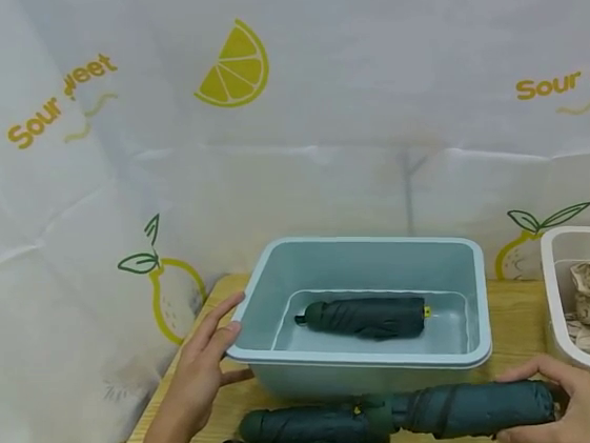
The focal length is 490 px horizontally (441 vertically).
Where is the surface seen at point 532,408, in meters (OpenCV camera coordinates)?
(0.202, 0.180, 0.389)

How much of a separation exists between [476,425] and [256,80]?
465 mm

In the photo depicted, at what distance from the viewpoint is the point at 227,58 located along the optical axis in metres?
0.58

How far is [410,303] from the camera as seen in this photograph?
667 mm

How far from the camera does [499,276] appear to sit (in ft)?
2.38

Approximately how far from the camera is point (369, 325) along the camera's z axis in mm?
672

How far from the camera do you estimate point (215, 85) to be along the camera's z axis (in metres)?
0.61

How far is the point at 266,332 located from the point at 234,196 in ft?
0.76

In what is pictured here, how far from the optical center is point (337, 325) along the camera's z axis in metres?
0.69

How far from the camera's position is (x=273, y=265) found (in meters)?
0.68

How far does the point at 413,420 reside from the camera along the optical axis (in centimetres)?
43.2

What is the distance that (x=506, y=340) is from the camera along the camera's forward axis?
650mm

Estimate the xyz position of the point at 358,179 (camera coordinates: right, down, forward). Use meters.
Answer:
(0.086, -0.063, 0.666)

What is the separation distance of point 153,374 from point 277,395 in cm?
18.6

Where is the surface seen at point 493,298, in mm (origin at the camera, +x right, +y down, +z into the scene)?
(310, 136, 730)

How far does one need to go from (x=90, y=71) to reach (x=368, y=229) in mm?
398
